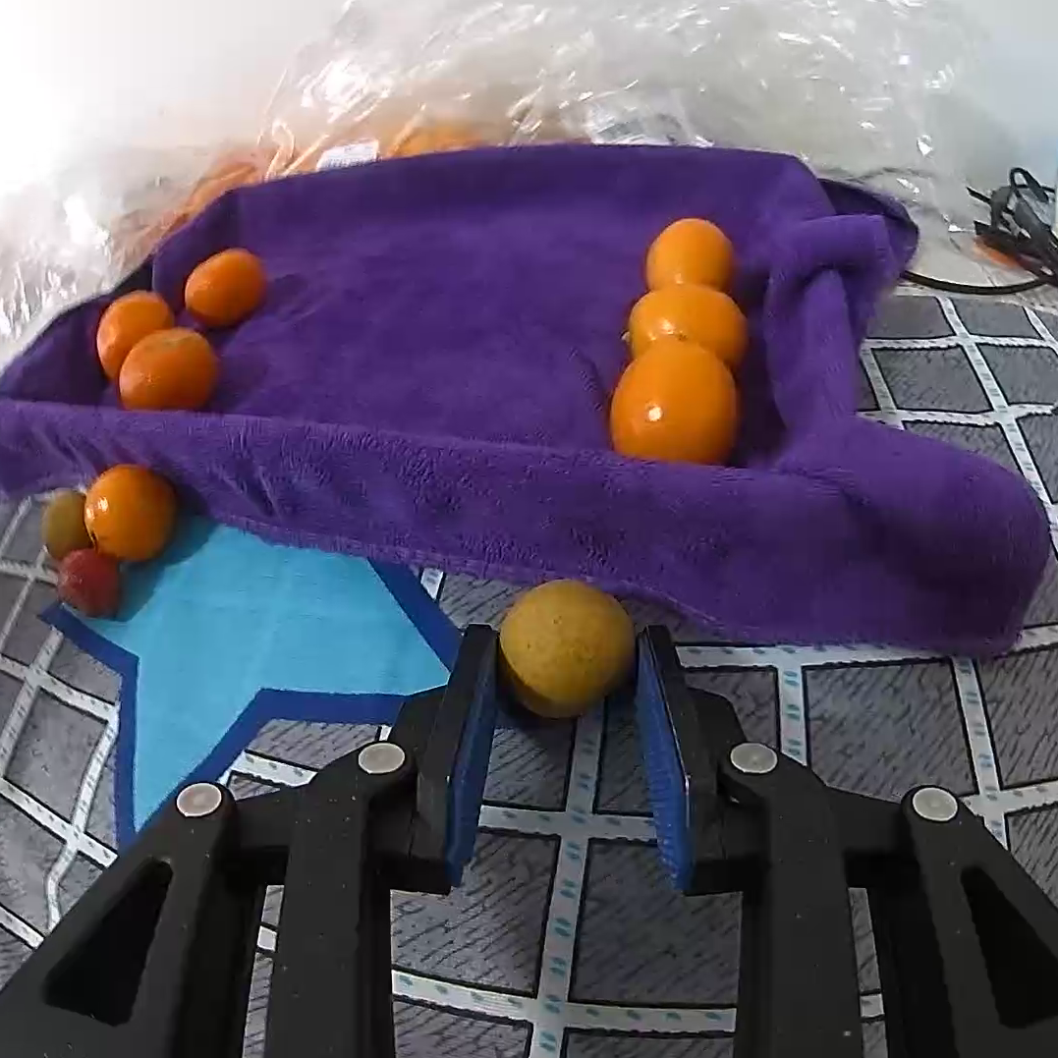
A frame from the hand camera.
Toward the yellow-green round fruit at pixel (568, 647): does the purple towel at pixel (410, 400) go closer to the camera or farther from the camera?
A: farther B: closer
B: closer
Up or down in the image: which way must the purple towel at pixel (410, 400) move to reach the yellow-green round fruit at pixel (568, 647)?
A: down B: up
A: down
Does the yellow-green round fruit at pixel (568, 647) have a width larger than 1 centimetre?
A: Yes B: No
A: Yes
